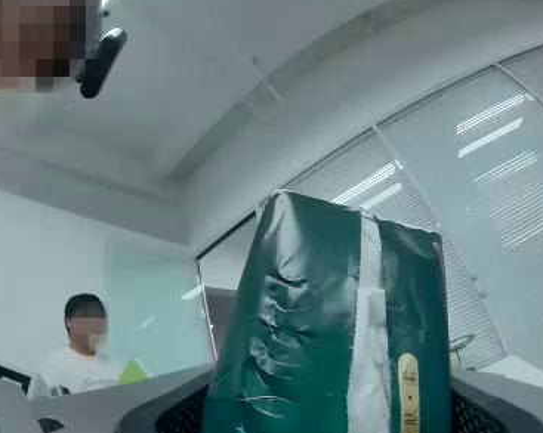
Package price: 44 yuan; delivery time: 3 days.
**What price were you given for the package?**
The package price I was given is 44 yuan.

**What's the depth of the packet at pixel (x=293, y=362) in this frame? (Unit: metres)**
0.06

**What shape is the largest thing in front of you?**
Roughly a rectangular block.

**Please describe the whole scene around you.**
I'm looking up into a pale room with a white ceiling and glass panels with blinds on the right. A shiny green package with a white strip stands in front of me in a dark holder with mesh sides. A person in a white top is in the background on the left, and part of another head shows at the top left corner.

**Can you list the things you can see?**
I can see a dark green wrapped package, a black and grey basket-like holder, a person in a white top, part of another person's head, and windows with blinds.

